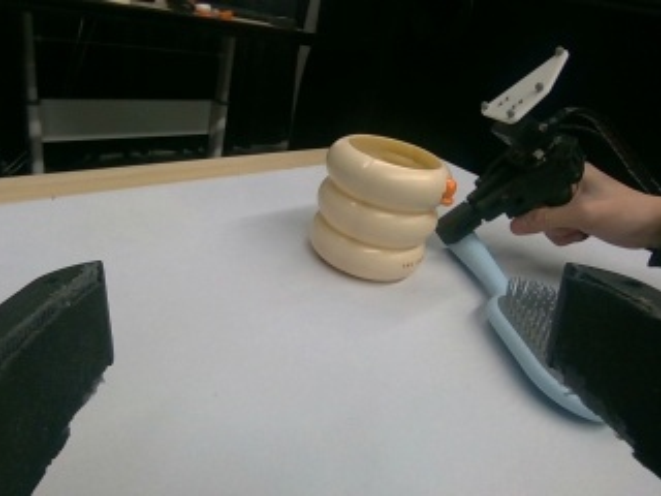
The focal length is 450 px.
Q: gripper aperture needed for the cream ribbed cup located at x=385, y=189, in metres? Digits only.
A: 0.09
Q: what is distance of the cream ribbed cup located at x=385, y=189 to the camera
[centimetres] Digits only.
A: 33
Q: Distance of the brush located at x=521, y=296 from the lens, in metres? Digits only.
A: 0.36
